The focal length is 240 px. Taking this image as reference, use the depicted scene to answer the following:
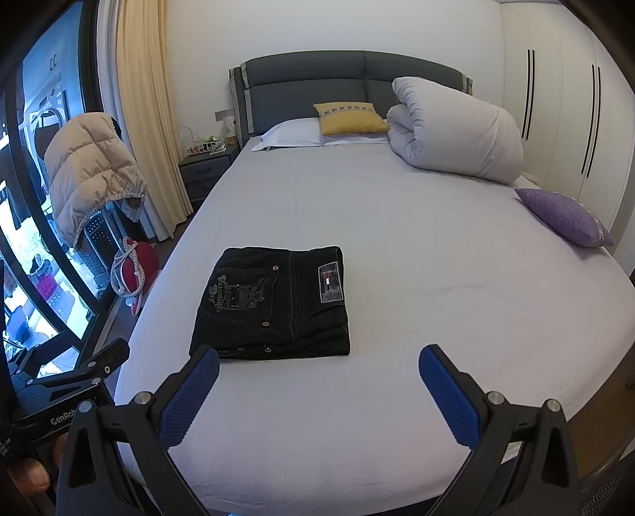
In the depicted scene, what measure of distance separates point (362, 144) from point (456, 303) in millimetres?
1160

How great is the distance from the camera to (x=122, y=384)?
0.30m

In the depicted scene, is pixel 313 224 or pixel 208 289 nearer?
pixel 208 289

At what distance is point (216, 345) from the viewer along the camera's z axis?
13.29 inches

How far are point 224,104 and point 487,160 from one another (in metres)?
1.93

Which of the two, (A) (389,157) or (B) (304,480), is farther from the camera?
(A) (389,157)

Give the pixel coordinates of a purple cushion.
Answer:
(564,216)

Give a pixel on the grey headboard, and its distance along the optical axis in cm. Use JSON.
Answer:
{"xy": [310, 83], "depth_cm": 141.8}

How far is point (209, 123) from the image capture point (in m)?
1.64

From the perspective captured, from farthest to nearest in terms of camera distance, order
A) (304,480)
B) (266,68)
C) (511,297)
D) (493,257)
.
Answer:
(266,68) > (493,257) > (511,297) > (304,480)

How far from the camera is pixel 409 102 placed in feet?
2.68

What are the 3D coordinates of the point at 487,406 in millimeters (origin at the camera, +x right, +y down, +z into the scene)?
(60, 46, 61)

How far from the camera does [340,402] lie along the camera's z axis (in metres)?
0.30

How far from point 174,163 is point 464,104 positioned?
1879 millimetres

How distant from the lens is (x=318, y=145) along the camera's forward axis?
125.3cm

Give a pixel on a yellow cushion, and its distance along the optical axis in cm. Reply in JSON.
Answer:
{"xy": [349, 113], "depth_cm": 123.8}

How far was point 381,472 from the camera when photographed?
21.9 centimetres

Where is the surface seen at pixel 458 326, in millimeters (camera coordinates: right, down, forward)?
(250, 91, 371)

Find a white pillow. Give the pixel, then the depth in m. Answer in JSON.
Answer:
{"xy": [292, 135], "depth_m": 1.302}

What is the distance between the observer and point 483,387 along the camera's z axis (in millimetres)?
281

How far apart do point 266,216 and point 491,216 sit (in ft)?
2.38

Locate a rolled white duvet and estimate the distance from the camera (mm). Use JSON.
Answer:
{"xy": [457, 133], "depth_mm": 755}
